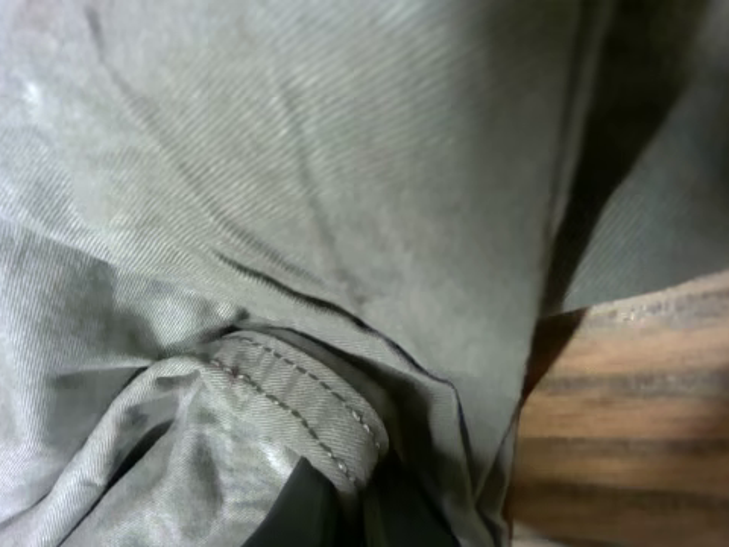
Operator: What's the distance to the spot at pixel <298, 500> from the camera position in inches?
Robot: Its depth is about 2.5 inches.
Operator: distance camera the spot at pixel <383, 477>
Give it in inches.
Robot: It's about 2.8 inches away.
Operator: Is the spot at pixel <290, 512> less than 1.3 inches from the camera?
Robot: no
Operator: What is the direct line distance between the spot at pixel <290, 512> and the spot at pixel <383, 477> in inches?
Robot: The distance is about 0.6 inches.
